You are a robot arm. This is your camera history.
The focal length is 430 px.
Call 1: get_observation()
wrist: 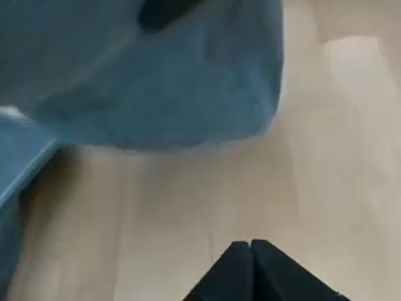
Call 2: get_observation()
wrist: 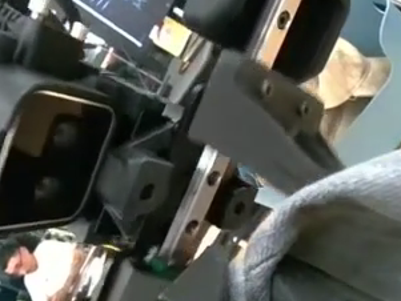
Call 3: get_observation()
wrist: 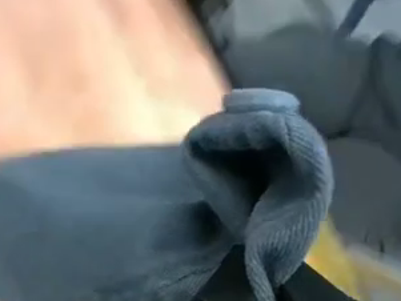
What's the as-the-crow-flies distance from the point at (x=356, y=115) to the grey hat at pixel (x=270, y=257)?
74.5 cm
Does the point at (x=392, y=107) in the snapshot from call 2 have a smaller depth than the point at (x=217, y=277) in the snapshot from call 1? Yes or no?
no
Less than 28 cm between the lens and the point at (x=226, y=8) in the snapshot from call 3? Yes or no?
no
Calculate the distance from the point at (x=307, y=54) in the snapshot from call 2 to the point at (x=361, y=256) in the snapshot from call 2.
10.2 cm
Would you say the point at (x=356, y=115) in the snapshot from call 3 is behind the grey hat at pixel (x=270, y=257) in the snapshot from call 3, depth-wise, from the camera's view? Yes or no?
yes
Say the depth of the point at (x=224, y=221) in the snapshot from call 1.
32.1 cm
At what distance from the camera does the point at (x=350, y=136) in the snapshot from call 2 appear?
47.1 cm
